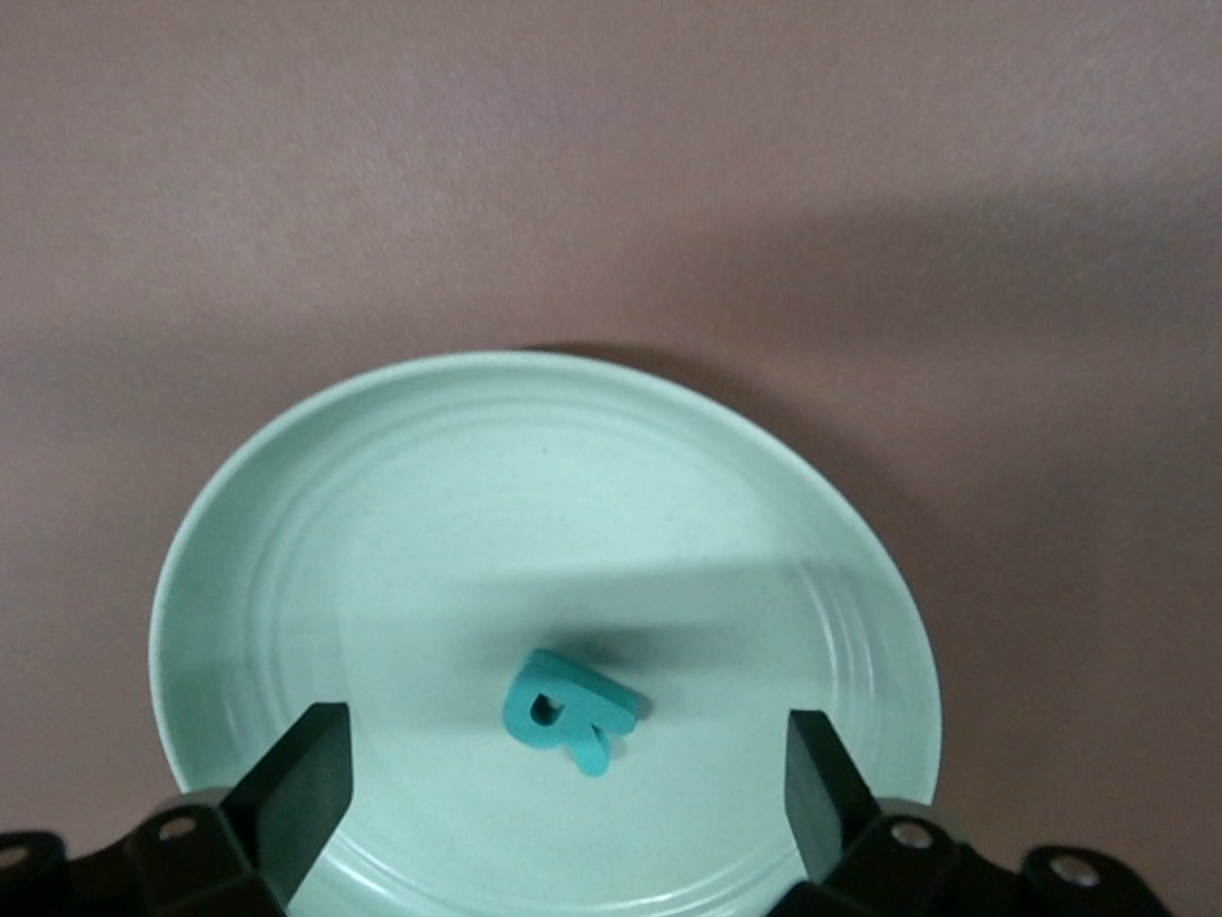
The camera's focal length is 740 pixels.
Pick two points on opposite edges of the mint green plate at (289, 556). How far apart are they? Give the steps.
Actual size ≈ 18.6 cm
Opposite edges: (151, 635), (925, 635)
Size in the image = 925 - 151 = 774 px
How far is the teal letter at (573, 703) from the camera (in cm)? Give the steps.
Actual size ≈ 2.4 cm
Opposite edges: (552, 747), (591, 670)
Size in the image = sqrt((591 - 552)^2 + (747 - 670)^2) = 86 px
Distance = focal length * actual size / size in the image = 740 * 2.4 / 86 = 20.7 cm
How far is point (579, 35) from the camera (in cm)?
16.0
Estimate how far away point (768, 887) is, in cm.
21.0
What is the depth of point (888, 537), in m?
0.187
